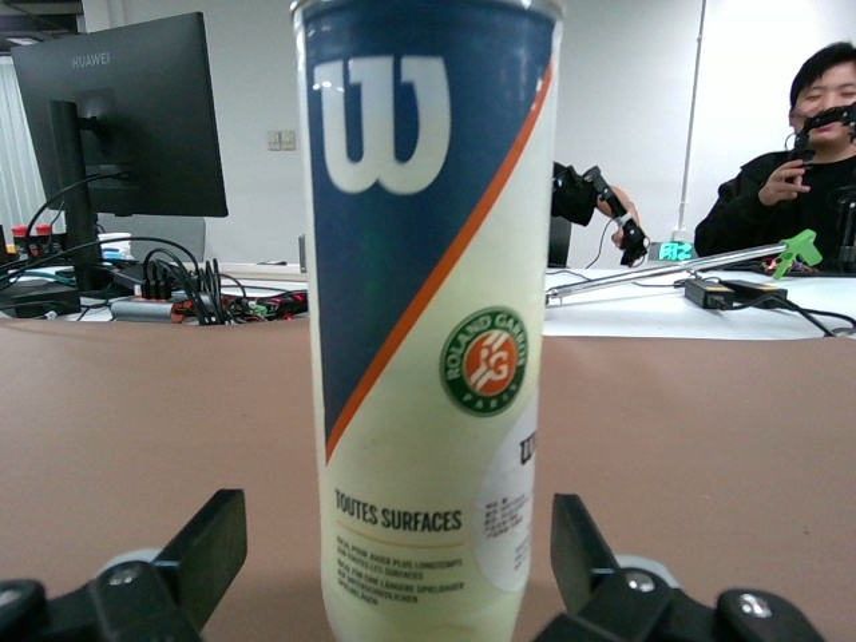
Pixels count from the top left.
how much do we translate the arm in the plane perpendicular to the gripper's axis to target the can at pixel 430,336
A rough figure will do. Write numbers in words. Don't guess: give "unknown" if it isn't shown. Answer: Right by ten millimetres, up by sixty-three millimetres
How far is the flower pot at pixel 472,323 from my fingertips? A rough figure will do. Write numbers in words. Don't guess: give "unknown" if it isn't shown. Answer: unknown
